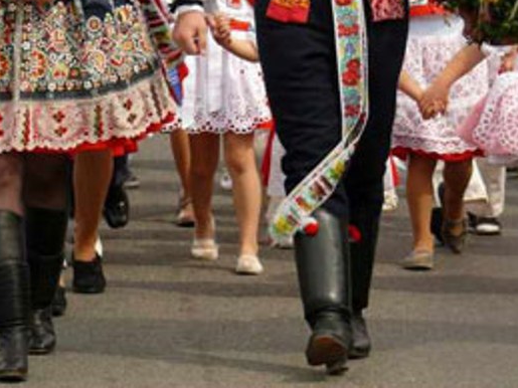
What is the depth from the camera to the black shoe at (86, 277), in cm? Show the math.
Edge pixels: (96, 255), (96, 294)
Real span across the line of sight ≈ 14.5 cm
Apparent span = 294 - 255 = 39 px
Focal length ≈ 2620 px
Depth = focal length · real span / apparent span = 2620 · 14.5 / 39 = 974.1 cm
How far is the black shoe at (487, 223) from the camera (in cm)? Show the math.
Edge pixels: (468, 223), (502, 228)
Real span across the line of sight ≈ 14.6 cm
Apparent span = √((502 - 468)² + (228 - 223)²) = 34 px
Depth = focal length · real span / apparent span = 2620 · 14.6 / 34 = 1125.1 cm
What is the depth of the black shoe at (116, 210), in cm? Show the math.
Edge pixels: (119, 186), (114, 230)
Real span across the line of sight ≈ 19.2 cm
Apparent span = √((119 - 114)² + (230 - 186)²) = 44 px
Depth = focal length · real span / apparent span = 2620 · 19.2 / 44 = 1143.3 cm
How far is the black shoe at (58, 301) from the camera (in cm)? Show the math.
Edge pixels: (61, 284), (58, 317)
Real span across the line of sight ≈ 11.6 cm
Apparent span = √((61 - 58)² + (317 - 284)²) = 33 px
Depth = focal length · real span / apparent span = 2620 · 11.6 / 33 = 921.0 cm
